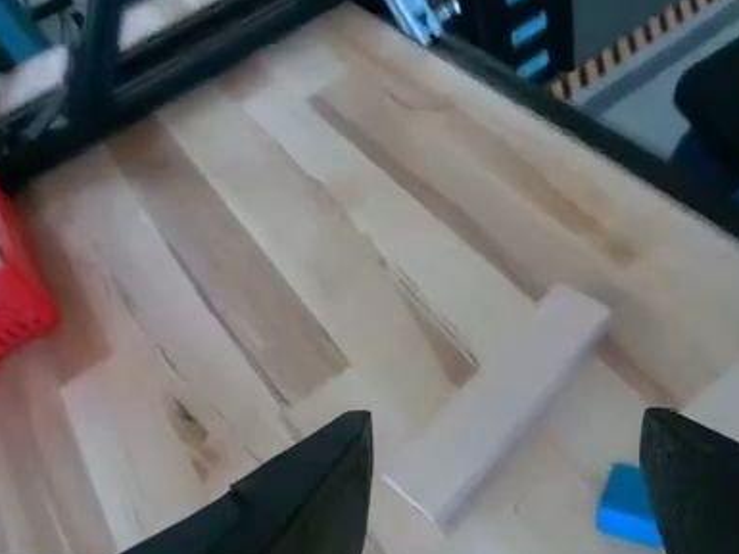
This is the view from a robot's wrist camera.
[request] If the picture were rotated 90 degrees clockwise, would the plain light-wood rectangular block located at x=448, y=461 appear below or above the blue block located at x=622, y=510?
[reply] Above
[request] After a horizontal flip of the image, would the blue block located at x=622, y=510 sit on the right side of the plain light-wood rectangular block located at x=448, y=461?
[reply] No
